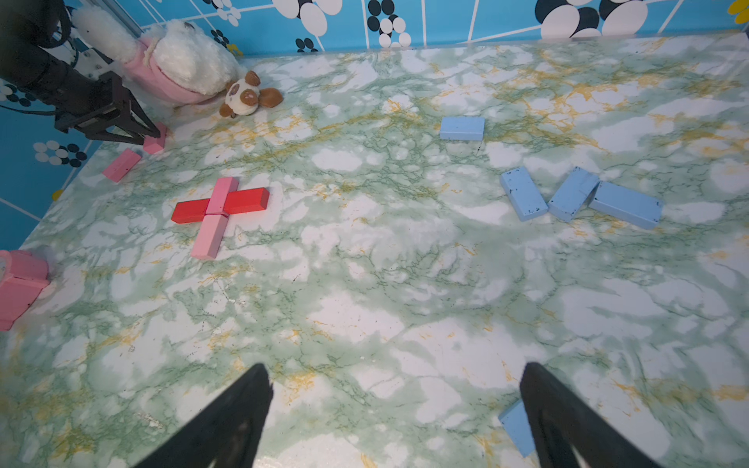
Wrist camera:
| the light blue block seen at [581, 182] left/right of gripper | right |
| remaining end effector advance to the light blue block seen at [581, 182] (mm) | 234 |
